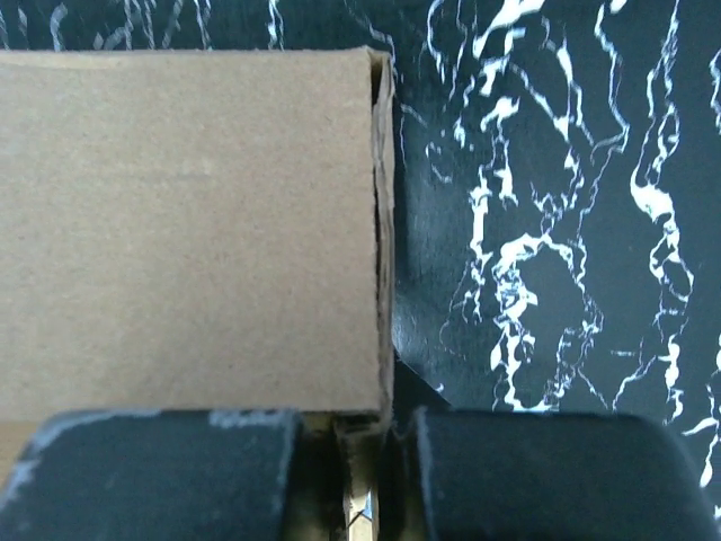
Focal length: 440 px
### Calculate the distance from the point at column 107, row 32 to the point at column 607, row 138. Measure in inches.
Around 10.6 in, point to point.

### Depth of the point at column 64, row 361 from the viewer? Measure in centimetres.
Somewhere near 6.4 cm.

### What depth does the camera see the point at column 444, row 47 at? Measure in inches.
Estimated at 9.0 in.

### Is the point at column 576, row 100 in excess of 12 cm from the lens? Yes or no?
yes

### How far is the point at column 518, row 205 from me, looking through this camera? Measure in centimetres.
About 25.0 cm.

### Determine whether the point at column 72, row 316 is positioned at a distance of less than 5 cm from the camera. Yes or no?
no

